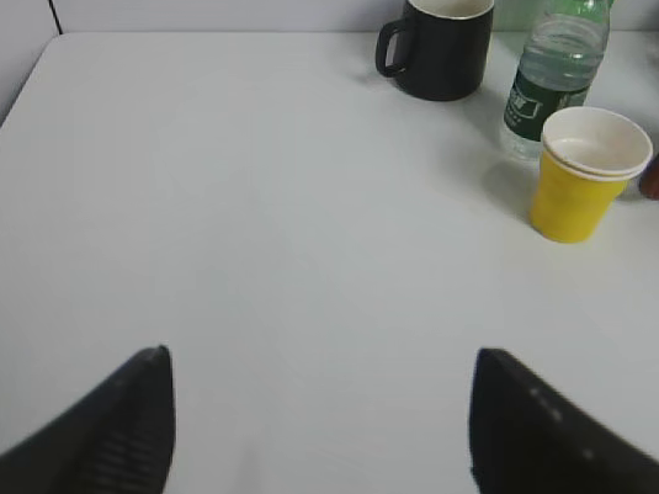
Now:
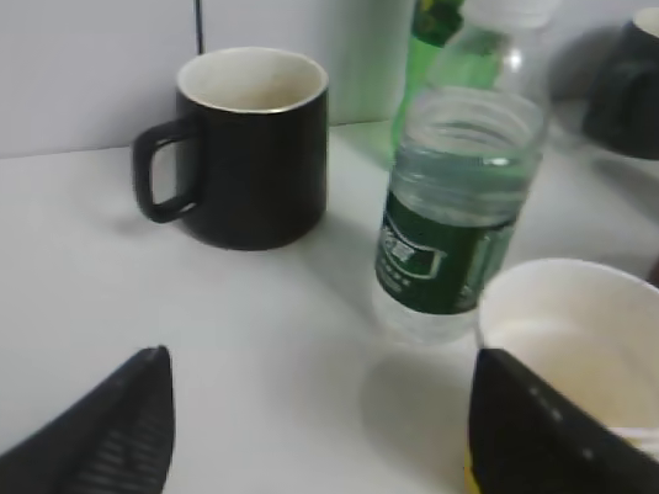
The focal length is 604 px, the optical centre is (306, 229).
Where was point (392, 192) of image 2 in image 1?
[519, 70]
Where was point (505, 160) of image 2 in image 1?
[581, 55]
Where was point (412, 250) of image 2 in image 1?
[524, 101]
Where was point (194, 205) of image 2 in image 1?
[404, 69]
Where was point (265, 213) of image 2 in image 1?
[445, 79]
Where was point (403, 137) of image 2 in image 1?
[530, 40]
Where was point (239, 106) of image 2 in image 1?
[440, 13]
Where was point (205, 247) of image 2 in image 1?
[406, 95]
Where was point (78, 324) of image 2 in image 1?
[340, 124]
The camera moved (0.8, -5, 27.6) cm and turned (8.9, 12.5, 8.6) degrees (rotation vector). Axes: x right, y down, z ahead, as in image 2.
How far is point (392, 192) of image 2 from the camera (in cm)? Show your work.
Same point in image 1: (519, 70)
Lens distortion: small
With the camera's turn undone = (519, 70) rotated by (-8.9, -12.5, -8.6) degrees = (358, 154)
Disparity in y = 154 - 192 = -38 px
Pixels from centre = 154 - 229 = -75 px
Depth = (focal length * move down - pixels from centre * move ahead) / disparity = (604 * (-5) - (-75) * 27.6) / (-38) = (-3020 - (-2070)) / (-38) = -950 / (-38) = 25.0 cm
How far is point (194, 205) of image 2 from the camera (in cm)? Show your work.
Same point in image 1: (404, 69)
Lens distortion: small
With the camera's turn undone = (404, 69) rotated by (-8.9, -12.5, -8.6) degrees = (253, 164)
Disparity in x = 253 - 194 = 59 px
Pixels from centre = 253 - 306 = -53 px
Depth = (focal length * move right - pixels from centre * move ahead) / disparity = (604 * 0.8 - (-53) * 27.6) / 59 = (483.2 - (-1462.8)) / 59 = 1946 / 59 = 33.0 cm
